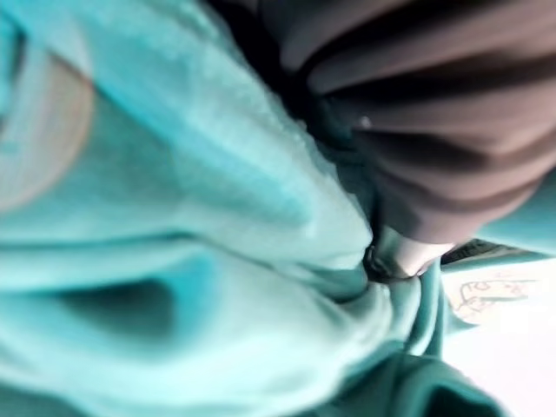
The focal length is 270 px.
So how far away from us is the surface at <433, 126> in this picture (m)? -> 0.070 meters
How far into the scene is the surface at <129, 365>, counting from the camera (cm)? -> 6.7 centimeters
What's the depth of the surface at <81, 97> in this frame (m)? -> 0.062 meters
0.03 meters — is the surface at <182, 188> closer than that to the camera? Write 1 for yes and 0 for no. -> 0
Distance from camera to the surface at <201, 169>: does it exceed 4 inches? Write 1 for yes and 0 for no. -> 0
